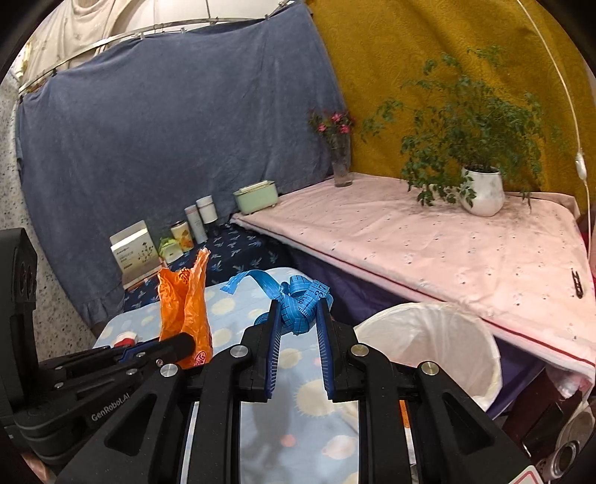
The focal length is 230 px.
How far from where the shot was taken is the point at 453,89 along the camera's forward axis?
1.318 feet

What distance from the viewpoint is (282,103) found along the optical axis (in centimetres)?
105.2

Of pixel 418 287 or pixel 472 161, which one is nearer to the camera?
pixel 418 287

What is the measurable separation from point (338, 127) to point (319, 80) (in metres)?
0.306

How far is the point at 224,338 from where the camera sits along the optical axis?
42.1 centimetres

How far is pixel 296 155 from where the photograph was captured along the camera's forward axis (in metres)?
1.215

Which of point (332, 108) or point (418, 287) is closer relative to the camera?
point (418, 287)

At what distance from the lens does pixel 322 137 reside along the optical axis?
121.1 centimetres

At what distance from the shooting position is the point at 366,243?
548 mm

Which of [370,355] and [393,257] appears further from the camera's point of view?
[393,257]

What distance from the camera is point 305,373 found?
1.030 ft

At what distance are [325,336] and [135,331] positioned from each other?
2.098ft

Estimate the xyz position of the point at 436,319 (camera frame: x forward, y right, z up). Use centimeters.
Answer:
(34.7, 24.2, -12.3)

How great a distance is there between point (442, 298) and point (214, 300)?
0.514m

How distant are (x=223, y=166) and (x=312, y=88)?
650 millimetres

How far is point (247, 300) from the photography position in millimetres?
526

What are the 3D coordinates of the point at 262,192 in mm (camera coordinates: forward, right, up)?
(1029, -169, 264)
